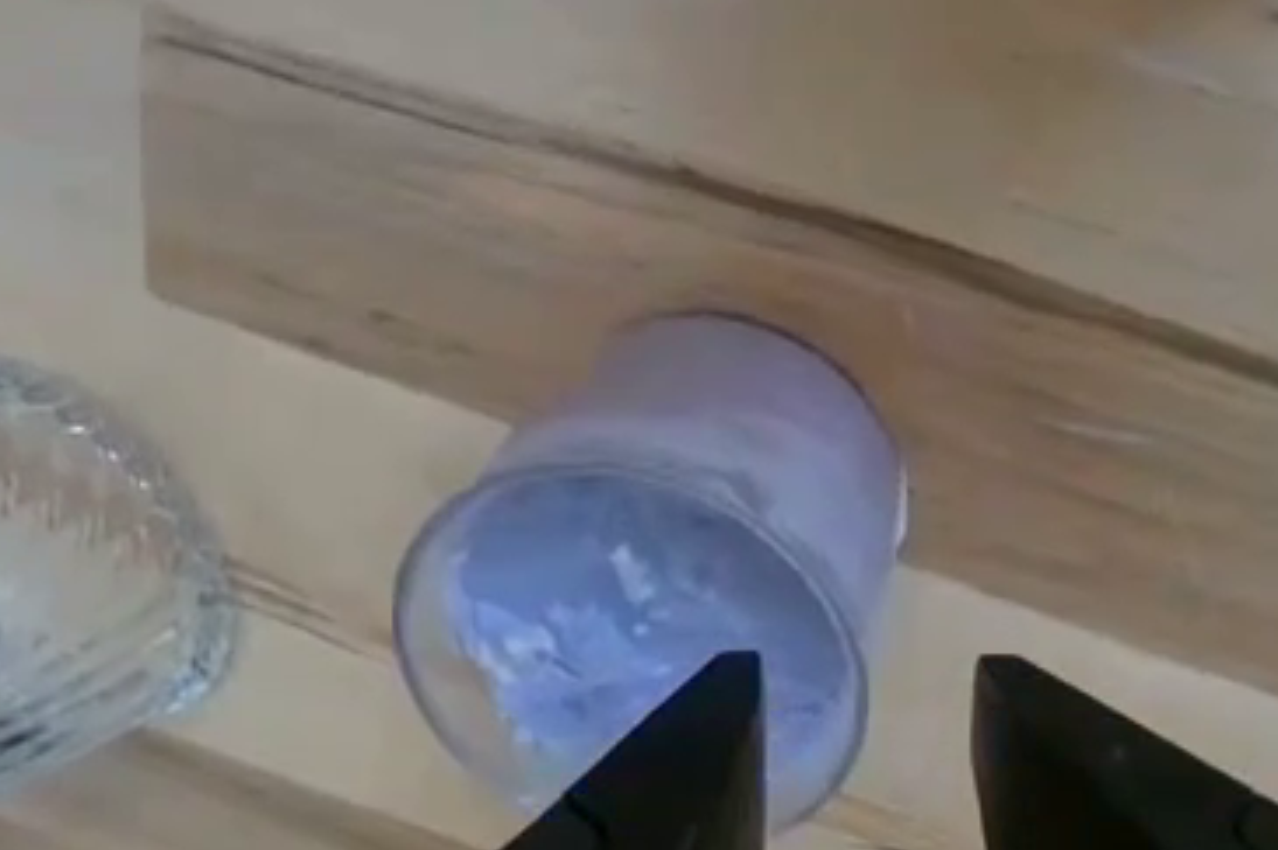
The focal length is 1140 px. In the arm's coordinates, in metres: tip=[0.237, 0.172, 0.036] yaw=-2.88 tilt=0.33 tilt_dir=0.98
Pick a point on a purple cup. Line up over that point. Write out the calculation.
Purple cup: pixel (653, 564)
Spot straight below the gripper: (949, 454)
Error right in the image ≈ -0.029 m
Error up in the image ≈ 0.000 m
Image right, in the arm's axes = (cos(yaw), sin(yaw)) = (cos(-2.88), sin(-2.88)) = (-0.966, -0.259)
Image up, in the arm's axes = (-sin(yaw), cos(yaw)) = (0.259, -0.966)
Move = error right · image right + error up · image up = -0.029 · (-0.966, -0.259) + 0.000 · (0.259, -0.966) = (0.028, 0.008) m
Goal = tip + move = (0.237, 0.172) + (0.028, 0.008) = (0.265, 0.180) m
Distance to move = √(0.028² + 0.008²) = 0.029 m
Already lined up (within 0.02 m)? 0.029 ≥ 0.02, so no
